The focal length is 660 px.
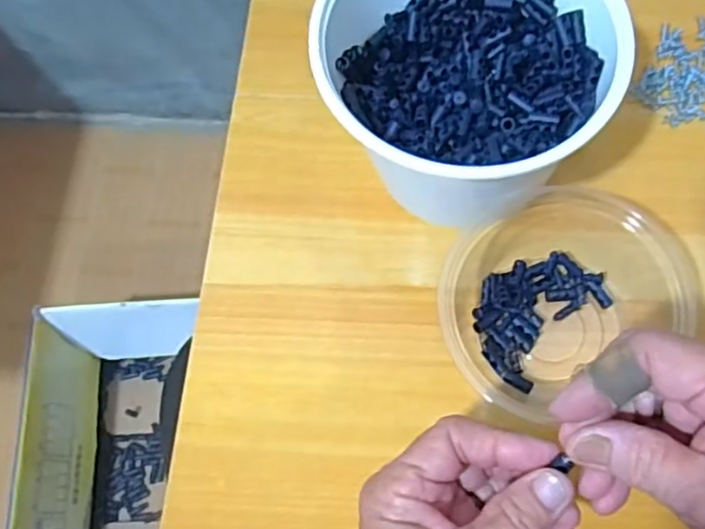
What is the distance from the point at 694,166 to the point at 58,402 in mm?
738

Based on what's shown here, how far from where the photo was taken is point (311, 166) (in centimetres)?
46.5

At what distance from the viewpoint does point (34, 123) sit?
1173mm

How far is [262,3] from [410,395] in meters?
0.318

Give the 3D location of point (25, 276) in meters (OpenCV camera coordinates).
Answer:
(-0.457, 0.021, 1.020)

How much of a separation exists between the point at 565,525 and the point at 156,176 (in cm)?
93.9

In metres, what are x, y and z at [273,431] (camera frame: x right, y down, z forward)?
(-0.043, 0.100, 0.399)

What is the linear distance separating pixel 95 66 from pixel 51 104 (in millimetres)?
182

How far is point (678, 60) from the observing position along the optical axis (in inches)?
18.14

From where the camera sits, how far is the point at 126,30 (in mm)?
918

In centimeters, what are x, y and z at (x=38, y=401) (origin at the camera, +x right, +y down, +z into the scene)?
(-34.6, 15.8, 79.8)

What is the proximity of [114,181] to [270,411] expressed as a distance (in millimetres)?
782

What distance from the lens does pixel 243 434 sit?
15.73 inches

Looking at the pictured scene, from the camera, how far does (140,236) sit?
1.067 meters

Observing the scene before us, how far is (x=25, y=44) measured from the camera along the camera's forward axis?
38.37 inches

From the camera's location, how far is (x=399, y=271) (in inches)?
16.88

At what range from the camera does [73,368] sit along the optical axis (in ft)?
2.858
